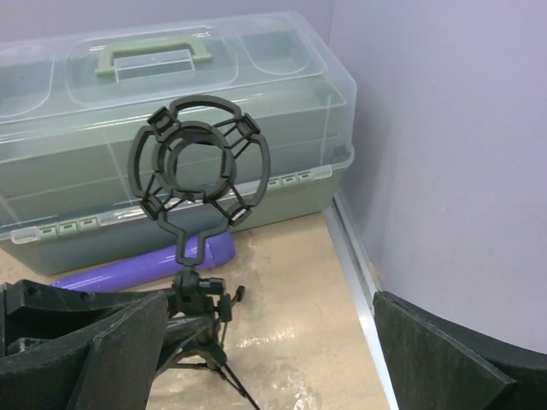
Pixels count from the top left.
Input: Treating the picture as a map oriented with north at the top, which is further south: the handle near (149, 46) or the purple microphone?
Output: the purple microphone
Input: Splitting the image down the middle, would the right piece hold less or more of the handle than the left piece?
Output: less
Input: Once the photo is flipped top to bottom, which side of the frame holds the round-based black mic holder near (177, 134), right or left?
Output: left
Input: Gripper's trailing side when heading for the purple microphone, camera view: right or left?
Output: right
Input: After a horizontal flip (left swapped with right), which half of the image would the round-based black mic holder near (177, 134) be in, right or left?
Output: right
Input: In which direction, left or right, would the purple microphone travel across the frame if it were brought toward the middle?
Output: right
